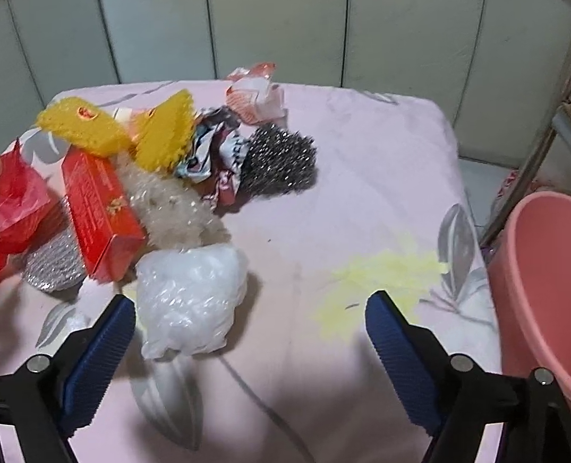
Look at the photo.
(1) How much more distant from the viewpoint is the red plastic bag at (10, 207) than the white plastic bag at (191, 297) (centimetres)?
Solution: 3.1
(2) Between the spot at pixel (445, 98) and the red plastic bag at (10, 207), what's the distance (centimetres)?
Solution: 106.7
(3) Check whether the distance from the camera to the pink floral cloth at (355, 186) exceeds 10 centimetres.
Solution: Yes.
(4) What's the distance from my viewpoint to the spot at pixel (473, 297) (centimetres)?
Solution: 19.3
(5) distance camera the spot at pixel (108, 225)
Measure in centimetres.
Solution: 17.6
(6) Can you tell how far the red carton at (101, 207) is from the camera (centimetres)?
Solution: 18.4
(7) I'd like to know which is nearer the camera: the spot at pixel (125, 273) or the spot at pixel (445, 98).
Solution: spot at pixel (125, 273)
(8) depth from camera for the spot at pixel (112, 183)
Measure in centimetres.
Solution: 20.9
